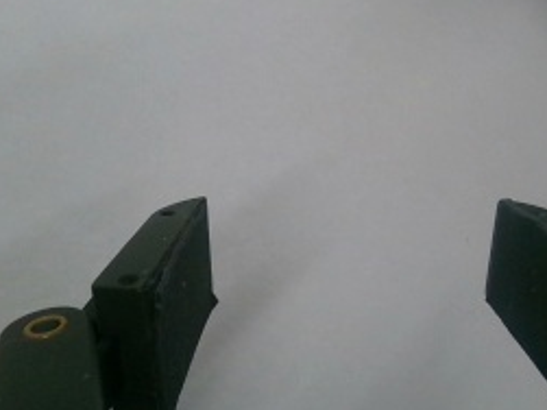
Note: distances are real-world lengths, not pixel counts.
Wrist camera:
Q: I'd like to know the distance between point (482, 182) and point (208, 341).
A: about 13.6 cm
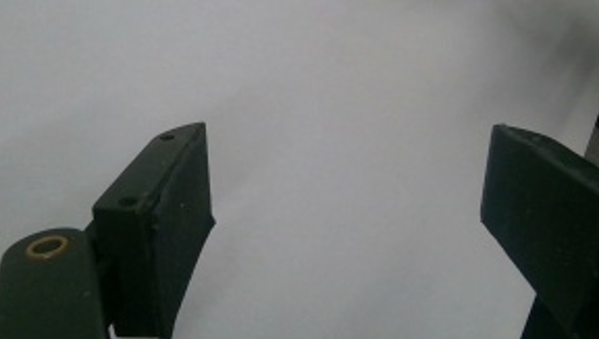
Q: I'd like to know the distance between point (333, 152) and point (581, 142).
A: about 19.8 cm
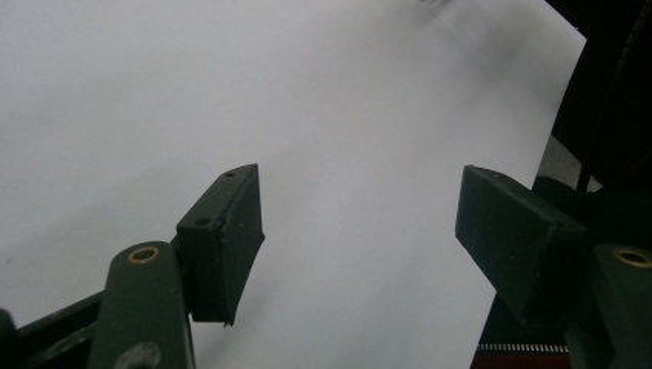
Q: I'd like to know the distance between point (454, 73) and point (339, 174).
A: about 16.5 cm
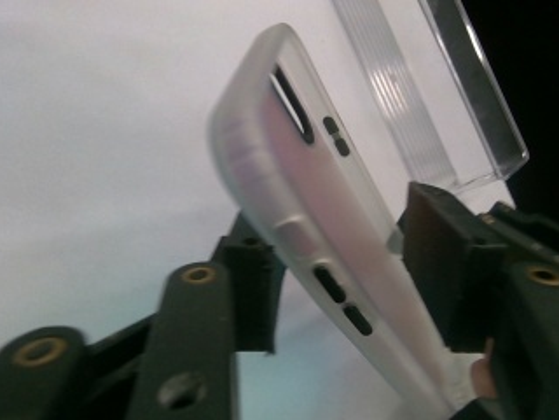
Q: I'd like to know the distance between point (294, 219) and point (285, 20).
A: about 26.0 cm
